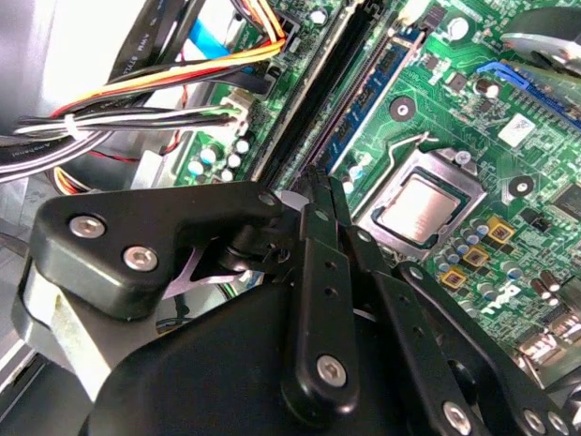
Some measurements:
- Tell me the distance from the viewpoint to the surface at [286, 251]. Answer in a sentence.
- The z-distance from the camera to the surface at [286, 251] is 11.8 cm.
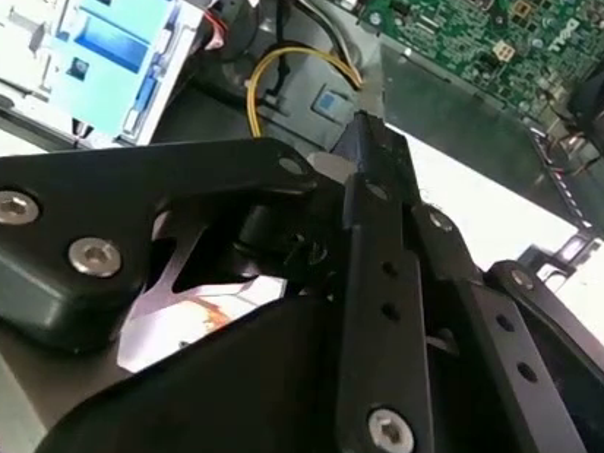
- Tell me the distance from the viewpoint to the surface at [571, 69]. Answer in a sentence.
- The z-distance from the camera to the surface at [571, 69] is 40.9 cm.
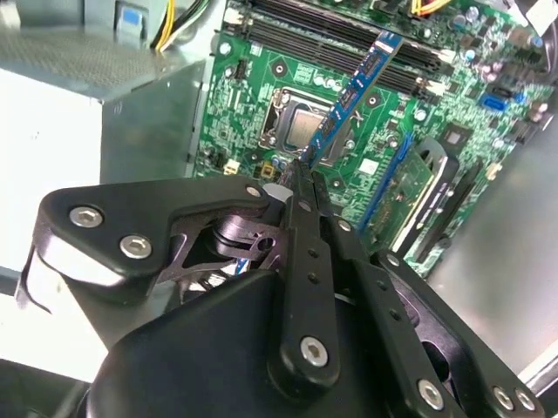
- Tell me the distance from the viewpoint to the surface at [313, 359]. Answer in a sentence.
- The z-distance from the camera to the surface at [313, 359] is 6.4 cm.
